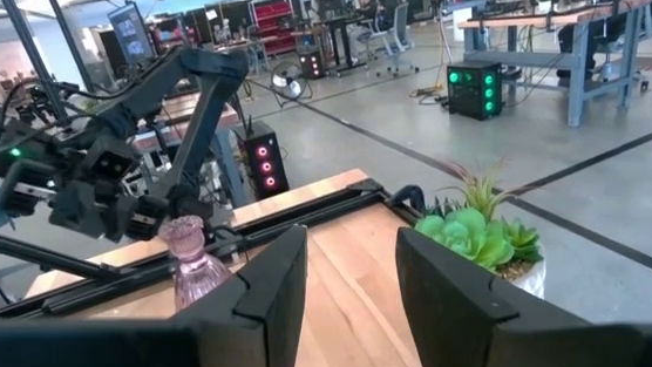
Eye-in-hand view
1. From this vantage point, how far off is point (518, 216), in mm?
2063mm
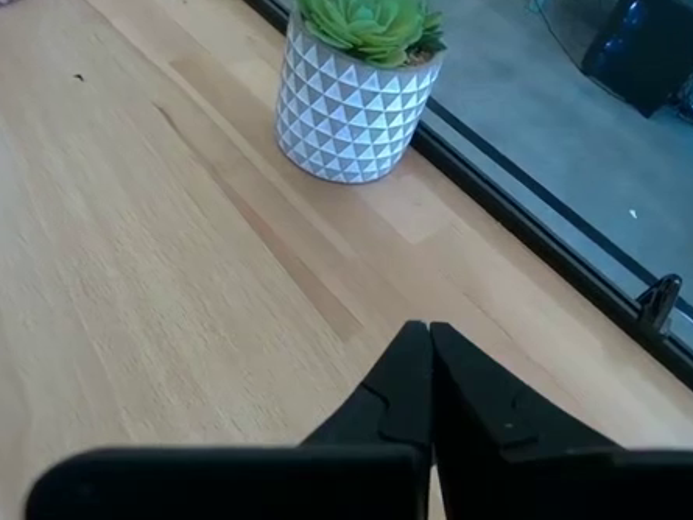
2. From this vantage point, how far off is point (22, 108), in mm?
443mm
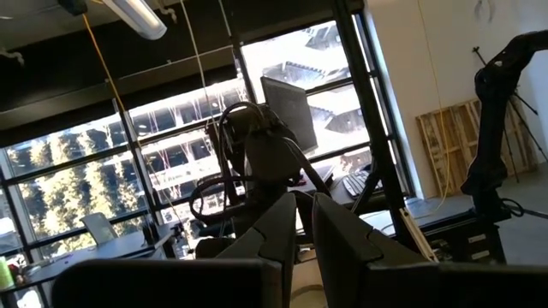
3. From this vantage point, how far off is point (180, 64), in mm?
3228mm
